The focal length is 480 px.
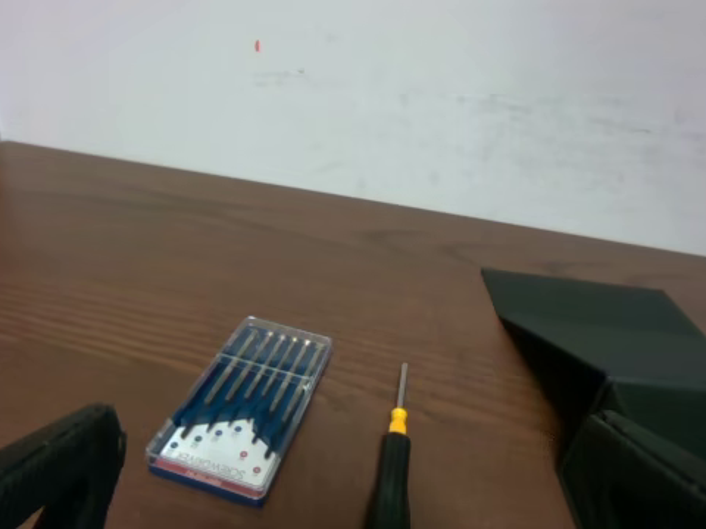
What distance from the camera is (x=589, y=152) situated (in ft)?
1.796

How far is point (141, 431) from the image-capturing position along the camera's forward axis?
285 mm

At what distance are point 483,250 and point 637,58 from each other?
0.255 meters

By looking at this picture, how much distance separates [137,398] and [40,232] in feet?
0.854

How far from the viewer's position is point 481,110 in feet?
1.777

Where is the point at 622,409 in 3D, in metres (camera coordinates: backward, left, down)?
(-0.252, -0.144, 0.077)

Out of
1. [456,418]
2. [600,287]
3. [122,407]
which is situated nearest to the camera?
[122,407]

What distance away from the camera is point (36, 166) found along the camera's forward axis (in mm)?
597

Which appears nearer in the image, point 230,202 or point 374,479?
point 374,479

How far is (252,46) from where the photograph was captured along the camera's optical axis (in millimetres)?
545

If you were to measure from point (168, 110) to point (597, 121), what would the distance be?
1.677ft

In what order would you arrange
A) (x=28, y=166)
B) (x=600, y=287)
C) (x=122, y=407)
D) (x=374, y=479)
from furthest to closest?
1. (x=28, y=166)
2. (x=600, y=287)
3. (x=122, y=407)
4. (x=374, y=479)

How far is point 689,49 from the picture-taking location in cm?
48.3

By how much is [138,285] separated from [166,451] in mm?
181

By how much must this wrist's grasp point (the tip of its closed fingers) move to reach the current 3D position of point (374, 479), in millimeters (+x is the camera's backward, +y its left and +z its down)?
(-181, -13, 91)

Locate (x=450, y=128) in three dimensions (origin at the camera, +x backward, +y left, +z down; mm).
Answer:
(-556, -114, -159)

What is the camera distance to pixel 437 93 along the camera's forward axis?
1.767 ft

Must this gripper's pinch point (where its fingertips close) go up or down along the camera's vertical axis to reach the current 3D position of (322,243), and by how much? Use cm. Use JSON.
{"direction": "up", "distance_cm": 5.7}

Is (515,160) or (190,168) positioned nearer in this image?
(515,160)

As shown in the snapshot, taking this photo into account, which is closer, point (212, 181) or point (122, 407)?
point (122, 407)

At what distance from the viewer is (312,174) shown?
61.0 cm

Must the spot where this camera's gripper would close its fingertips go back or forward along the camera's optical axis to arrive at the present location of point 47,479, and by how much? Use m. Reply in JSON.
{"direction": "back", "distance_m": 0.022}

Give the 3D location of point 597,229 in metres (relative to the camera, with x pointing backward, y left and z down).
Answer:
(-0.592, -0.306, -0.043)

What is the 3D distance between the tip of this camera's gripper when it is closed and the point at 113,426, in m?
0.047

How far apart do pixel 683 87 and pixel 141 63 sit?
0.613 metres

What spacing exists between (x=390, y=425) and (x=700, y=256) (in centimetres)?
51.8

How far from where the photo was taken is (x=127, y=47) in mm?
568
